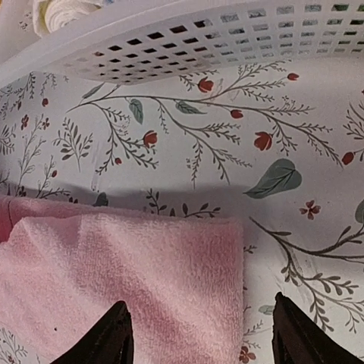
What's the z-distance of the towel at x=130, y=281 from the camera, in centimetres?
14.9 cm
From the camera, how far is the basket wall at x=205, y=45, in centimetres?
11.1 cm
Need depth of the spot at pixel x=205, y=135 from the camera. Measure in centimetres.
16.3 cm
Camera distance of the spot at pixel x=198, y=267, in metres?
0.133 m
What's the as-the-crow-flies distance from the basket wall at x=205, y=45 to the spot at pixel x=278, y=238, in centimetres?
11.1 cm
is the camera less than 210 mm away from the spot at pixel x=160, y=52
yes
